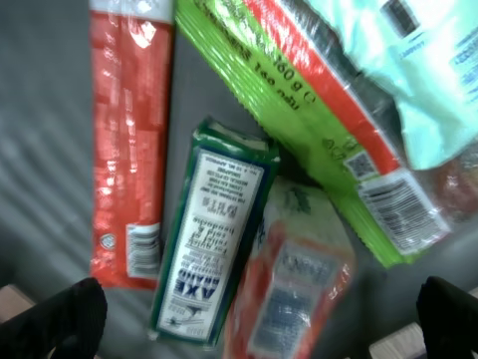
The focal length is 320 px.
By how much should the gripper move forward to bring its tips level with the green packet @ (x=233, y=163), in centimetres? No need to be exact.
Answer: 3 cm.
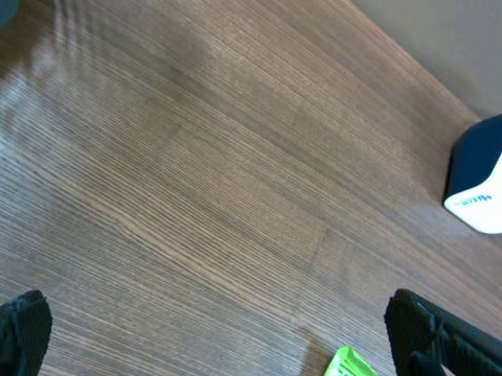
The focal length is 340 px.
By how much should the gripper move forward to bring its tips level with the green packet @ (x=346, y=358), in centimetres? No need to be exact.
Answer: 11 cm.
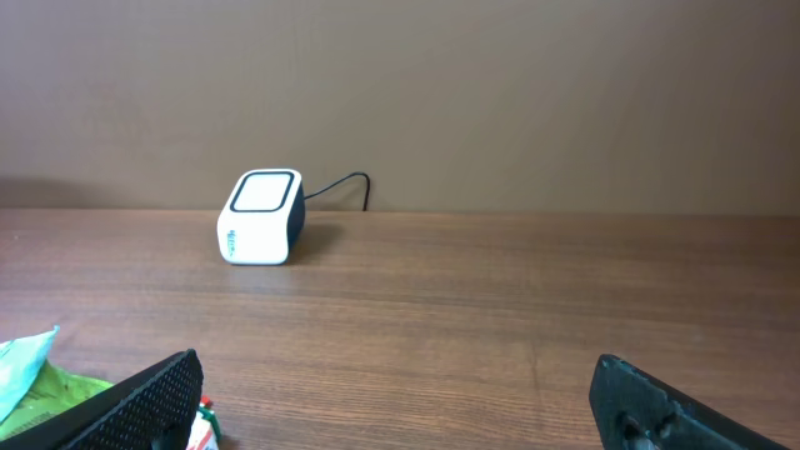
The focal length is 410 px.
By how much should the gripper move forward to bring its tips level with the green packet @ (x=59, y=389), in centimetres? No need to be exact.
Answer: 15 cm.
